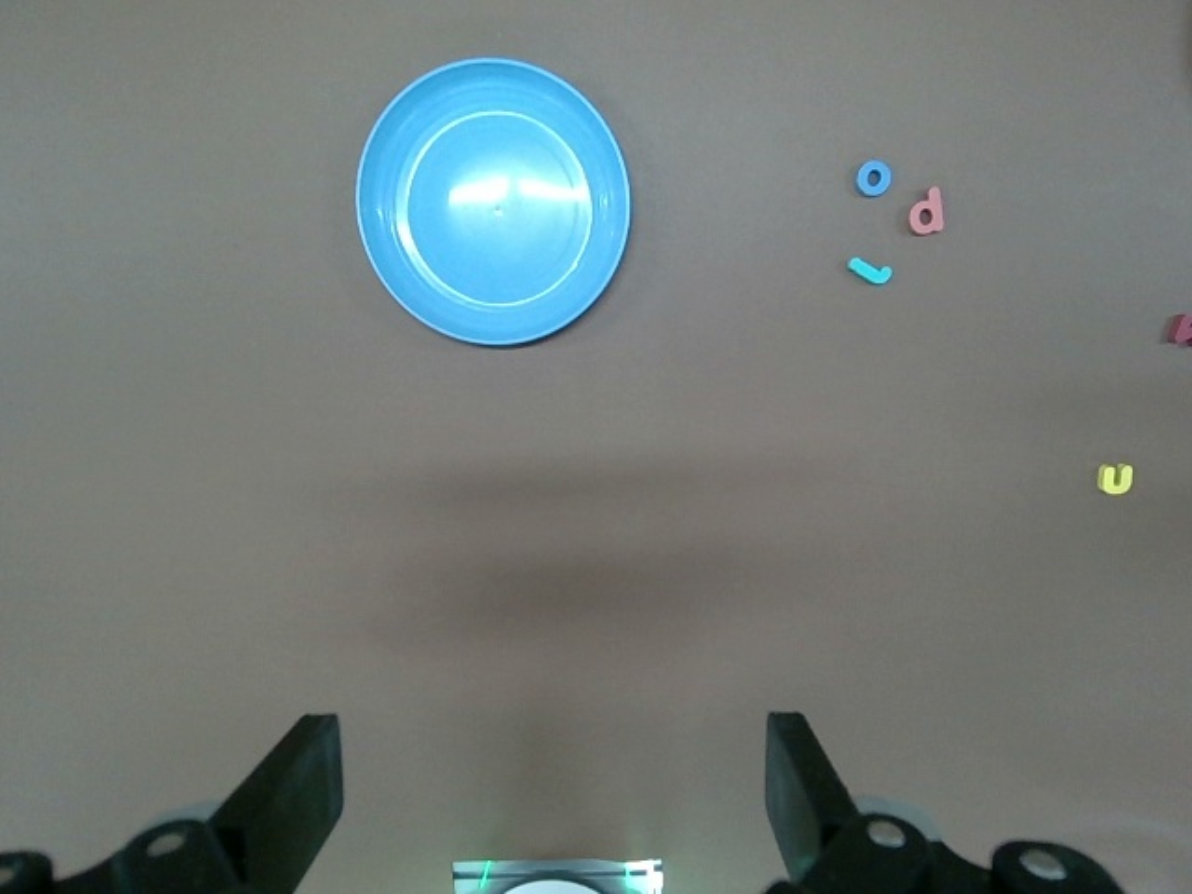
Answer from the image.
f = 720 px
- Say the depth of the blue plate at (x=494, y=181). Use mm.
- 533 millimeters
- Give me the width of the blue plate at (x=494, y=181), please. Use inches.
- 7.7 inches
